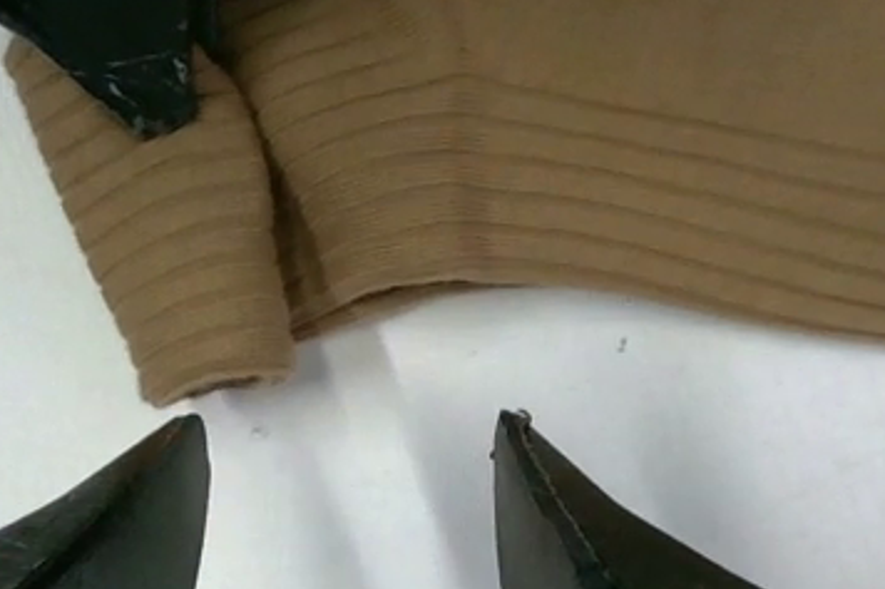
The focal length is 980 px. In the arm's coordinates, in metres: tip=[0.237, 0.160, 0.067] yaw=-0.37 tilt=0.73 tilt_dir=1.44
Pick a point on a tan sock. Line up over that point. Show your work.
Tan sock: pixel (826, 100)
Where the gripper would land: (417, 362)
Offset right in the image ≈ 0.077 m
Offset up in the image ≈ 0.054 m
Image right, in the arm's axes = (cos(yaw), sin(yaw)) = (cos(-0.37), sin(-0.37)) = (0.932, -0.362)
Image up, in the arm's axes = (-sin(yaw), cos(yaw)) = (0.362, 0.932)
Move = offset right * image right + offset up * image up = 0.077 * (0.932, -0.362) + 0.054 * (0.362, 0.932) = (0.091, 0.022) m
Goal = tip + move = (0.237, 0.160) + (0.091, 0.022) = (0.328, 0.182) m
Length of the move = sqrt(0.091^2 + 0.022^2) = 0.094 m
Already lined up (within 0.02 m)? 0.094 >= 0.02, so no
